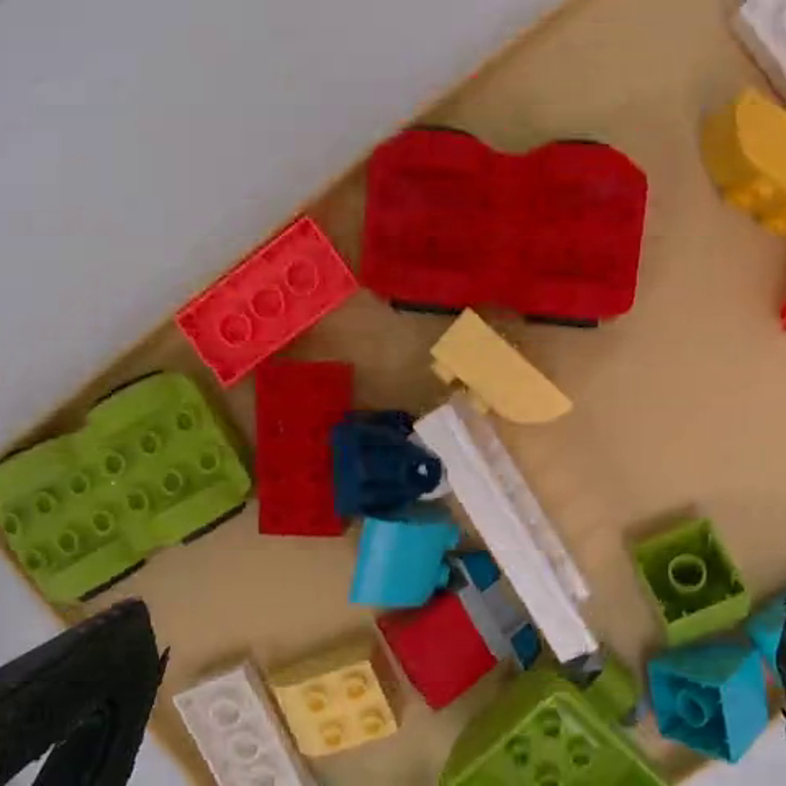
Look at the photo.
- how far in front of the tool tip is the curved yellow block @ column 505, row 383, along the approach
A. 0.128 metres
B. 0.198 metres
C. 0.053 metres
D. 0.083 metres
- A
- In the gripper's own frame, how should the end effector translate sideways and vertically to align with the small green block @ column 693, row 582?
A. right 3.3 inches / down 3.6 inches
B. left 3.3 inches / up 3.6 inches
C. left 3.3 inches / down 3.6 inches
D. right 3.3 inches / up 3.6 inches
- A
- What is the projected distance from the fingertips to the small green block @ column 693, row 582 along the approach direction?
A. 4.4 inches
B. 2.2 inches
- A
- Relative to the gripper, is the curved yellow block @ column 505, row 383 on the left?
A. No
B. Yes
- A
